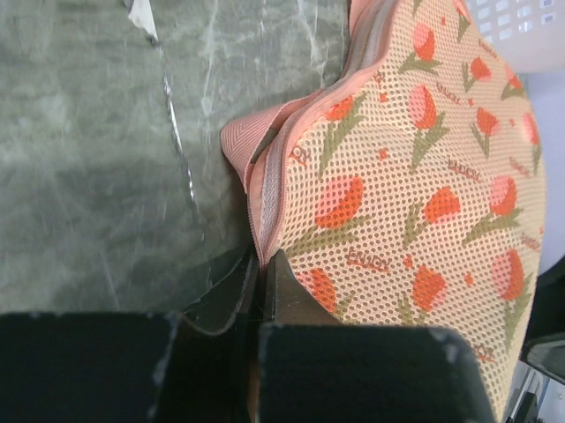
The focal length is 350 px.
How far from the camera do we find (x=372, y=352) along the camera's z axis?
3.1 centimetres

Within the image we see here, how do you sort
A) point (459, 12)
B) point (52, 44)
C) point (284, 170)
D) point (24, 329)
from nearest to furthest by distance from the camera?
point (24, 329)
point (52, 44)
point (284, 170)
point (459, 12)

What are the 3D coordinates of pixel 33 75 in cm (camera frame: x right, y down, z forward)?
(-7.2, -4.1, 10.0)

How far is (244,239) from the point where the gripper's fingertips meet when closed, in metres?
0.012

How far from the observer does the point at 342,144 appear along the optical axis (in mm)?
159

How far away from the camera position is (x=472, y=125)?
0.209m

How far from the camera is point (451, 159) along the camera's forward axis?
0.187m

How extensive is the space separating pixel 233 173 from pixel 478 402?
0.130 meters

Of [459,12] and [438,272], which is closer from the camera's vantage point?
[438,272]

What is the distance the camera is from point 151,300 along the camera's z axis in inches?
4.85

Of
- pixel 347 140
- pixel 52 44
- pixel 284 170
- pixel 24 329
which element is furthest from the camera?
pixel 347 140

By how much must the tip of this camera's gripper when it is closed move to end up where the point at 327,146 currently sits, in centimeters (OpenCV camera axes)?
(2.6, -4.8, 0.5)

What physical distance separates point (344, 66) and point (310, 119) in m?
0.071

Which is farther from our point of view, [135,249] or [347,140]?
[347,140]

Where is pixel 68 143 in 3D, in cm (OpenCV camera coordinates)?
(-6.6, -2.2, 10.6)

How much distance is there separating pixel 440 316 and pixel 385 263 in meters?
0.039

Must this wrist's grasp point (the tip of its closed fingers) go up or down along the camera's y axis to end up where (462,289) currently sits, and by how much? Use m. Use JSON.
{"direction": "down", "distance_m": 0.021}

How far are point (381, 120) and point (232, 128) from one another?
0.256 feet

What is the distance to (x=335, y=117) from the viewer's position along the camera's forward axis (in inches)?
6.22

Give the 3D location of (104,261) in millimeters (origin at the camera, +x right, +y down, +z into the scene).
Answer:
(-58, 16, 113)

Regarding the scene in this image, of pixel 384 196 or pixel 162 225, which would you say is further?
pixel 384 196

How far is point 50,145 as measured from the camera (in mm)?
103

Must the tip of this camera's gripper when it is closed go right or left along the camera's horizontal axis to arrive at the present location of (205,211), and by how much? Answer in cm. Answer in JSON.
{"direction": "left", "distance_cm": 2.5}

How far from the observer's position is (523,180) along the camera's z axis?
217mm

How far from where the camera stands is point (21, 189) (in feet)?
0.321

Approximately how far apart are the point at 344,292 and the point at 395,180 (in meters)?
0.060

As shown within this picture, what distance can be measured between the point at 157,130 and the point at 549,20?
10.81 inches
